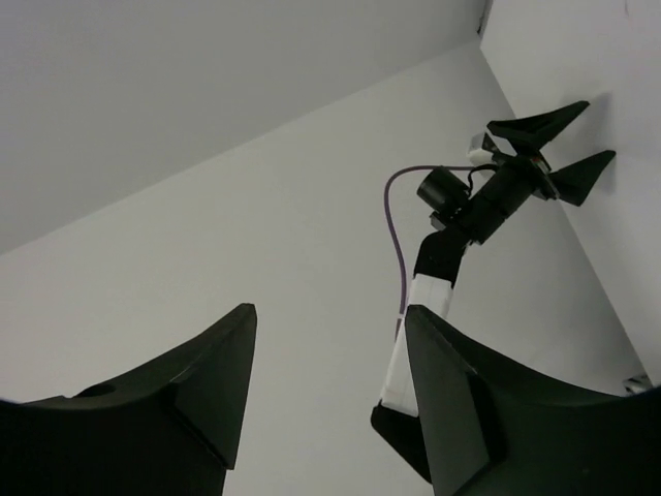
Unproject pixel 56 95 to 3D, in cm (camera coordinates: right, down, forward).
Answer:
(-42.9, -24.0, 61.2)

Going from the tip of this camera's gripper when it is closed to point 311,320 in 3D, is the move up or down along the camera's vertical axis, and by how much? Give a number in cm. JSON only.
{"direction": "down", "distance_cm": 11.0}

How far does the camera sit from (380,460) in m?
0.73

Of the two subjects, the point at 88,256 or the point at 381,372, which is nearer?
the point at 381,372

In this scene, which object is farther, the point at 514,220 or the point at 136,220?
the point at 136,220

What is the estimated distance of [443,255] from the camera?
53.4cm

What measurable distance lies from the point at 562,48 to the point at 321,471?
0.78 meters

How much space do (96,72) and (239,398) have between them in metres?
0.66

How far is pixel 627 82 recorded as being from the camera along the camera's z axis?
454 millimetres

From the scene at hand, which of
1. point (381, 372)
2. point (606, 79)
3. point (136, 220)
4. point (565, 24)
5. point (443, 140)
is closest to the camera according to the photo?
point (606, 79)

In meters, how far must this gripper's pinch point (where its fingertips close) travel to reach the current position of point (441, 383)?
0.06

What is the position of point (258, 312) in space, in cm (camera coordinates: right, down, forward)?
(-15.6, 11.7, 80.2)

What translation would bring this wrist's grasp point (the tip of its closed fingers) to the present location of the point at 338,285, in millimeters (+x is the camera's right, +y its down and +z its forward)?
(3, 42, 643)

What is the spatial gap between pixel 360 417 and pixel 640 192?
1.851ft

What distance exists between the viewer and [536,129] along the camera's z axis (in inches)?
20.11

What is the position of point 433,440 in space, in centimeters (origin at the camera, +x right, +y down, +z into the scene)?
(2.6, 5.2, 11.2)

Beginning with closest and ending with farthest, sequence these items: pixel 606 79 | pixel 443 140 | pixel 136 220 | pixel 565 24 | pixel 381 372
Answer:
pixel 606 79 → pixel 565 24 → pixel 381 372 → pixel 443 140 → pixel 136 220

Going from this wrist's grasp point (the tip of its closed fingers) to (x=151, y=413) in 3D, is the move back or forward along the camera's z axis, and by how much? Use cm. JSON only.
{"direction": "back", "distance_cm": 8.4}

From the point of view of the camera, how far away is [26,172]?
0.73 m

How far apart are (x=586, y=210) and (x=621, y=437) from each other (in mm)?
714

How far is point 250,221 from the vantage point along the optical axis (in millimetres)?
835

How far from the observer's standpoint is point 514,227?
0.80m

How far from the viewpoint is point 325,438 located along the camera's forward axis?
2.461ft

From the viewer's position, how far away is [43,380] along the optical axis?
2.740 feet

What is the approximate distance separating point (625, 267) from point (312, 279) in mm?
520

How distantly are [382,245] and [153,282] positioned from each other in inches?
18.86

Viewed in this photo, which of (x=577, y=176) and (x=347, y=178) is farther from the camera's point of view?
(x=347, y=178)
